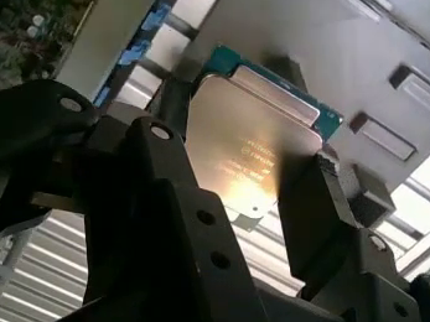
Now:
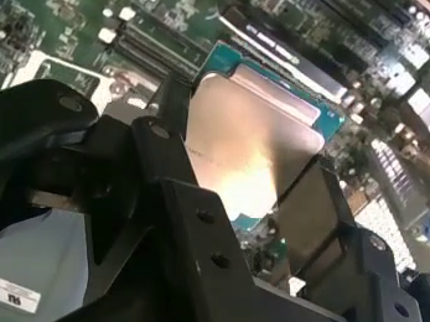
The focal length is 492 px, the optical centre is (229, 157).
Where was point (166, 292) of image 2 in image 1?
on the gripper
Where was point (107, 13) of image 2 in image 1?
out of view
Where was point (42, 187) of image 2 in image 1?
on the gripper
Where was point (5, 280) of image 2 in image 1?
out of view
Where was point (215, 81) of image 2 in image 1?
moved
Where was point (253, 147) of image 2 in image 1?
moved
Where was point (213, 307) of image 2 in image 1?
on the gripper
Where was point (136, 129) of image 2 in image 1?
on the gripper
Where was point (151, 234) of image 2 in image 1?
on the gripper
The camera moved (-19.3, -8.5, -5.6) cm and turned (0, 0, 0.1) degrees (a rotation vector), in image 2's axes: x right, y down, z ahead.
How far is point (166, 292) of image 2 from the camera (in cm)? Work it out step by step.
Same point in image 1: it moves with the camera, so can't triangulate
Depth ≈ 7.7 cm
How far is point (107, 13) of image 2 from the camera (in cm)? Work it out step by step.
Same point in image 1: out of view, so can't triangulate
Depth ≈ 32.6 cm
